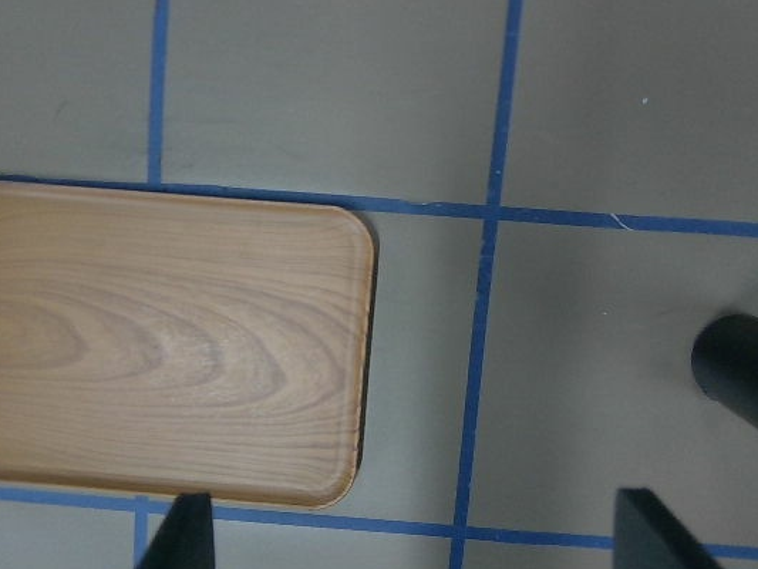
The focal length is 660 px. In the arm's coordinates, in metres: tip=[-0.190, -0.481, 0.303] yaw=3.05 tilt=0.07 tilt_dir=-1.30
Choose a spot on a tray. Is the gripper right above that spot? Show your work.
Tray: at (165, 343)
Going straight down, the gripper lands at: (389, 329)
Gap right in the image ≈ -0.162 m
Gap up in the image ≈ -0.006 m
Image right, in the arm's axes = (cos(yaw), sin(yaw)) = (cos(3.05), sin(3.05)) = (-0.996, 0.091)
Image up, in the arm's axes = (-sin(yaw), cos(yaw)) = (-0.091, -0.996)
Move = gap right × image right + gap up × image up = -0.162 × (-0.996, 0.091) + (-0.006) × (-0.091, -0.996) = (0.162, -0.009) m
Target = tip + move = (-0.190, -0.481) + (0.162, -0.009) = (-0.028, -0.490) m
Length of the move = √(0.162² + (-0.009)²) = 0.162 m
Lined up (within 0.02 m)? 0.162 ≥ 0.02, so no
